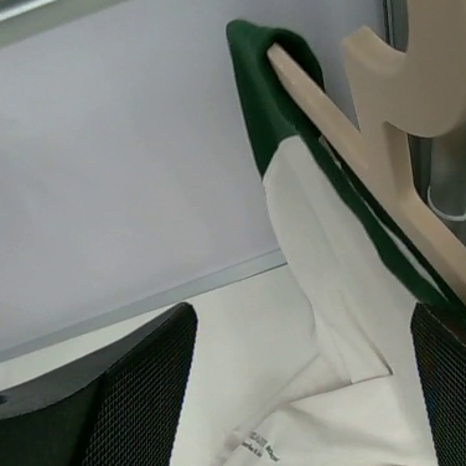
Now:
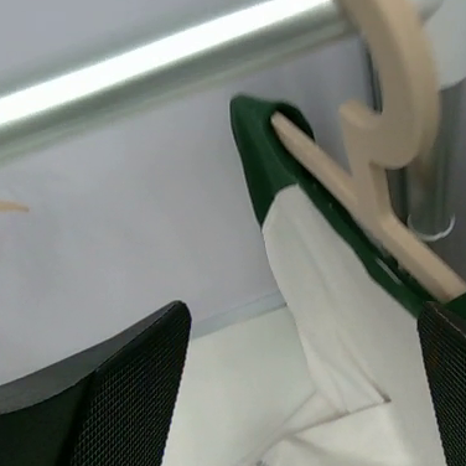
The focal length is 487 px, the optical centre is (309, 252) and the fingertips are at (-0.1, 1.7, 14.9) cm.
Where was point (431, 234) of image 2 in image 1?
[458, 215]
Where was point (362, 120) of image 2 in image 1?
[375, 61]
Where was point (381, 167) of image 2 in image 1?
[402, 132]
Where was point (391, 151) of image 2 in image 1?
[418, 113]
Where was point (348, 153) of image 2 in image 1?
[355, 102]
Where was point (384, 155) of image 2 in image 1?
[408, 117]
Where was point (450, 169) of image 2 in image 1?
out of view
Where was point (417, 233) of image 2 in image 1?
[438, 212]
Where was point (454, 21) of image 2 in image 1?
out of view
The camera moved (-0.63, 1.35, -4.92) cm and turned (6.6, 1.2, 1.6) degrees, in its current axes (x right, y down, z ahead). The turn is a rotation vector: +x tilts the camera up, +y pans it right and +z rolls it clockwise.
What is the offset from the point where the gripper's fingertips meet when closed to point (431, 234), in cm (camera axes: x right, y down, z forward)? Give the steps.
Same point in image 1: (458, 215)
Lens distortion: small
Corrected for the turn = (458, 215) rotated by (-6.6, -1.2, -1.6) degrees = (446, 267)
Parallax in y = 267 - 234 = 33 px
Pixels from centre = 267 - 252 = 15 px
Depth = (focal length * move down - pixels from centre * move ahead) / parallax = (487 * 1.35 - 15 * (-4.92)) / 33 = (657.45 - (-73.8)) / 33 = 731.25 / 33 = 22.2 cm
Right of the camera = (x - centre x) * depth / focal length = (431 - 309) * 22.2 / 487 = 5.6 cm
Down from the camera = (y - centre y) * depth / focal length = (234 - 252) * 22.2 / 487 = -0.8 cm
From the fingertips = (right, down, depth) - fingertips = (5.6, -0.8, 22.2) - (-0.1, 1.7, 14.9) = (5.7, -2.5, 7.3) cm
Between the fingers? no
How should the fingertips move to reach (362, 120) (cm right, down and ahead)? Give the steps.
Same point in image 1: (375, 61)
Lens distortion: small
Corrected for the turn = (375, 61) rotated by (-6.6, -1.2, -1.6) degrees = (358, 122)
Parallax in x = 358 - 362 = -4 px, too small to triangulate
Estimated depth ≈ 15.1 cm
Right of the camera = (x - centre x) * depth / focal length = (362 - 309) * 15.1 / 487 = 1.6 cm
Down from the camera = (y - centre y) * depth / focal length = (120 - 252) * 15.1 / 487 = -4.1 cm
From the fingertips = (right, down, depth) - fingertips = (1.6, -4.1, 15.1) - (-0.1, 1.7, 14.9) = (1.7, -5.8, 0.2) cm
Between the fingers? no
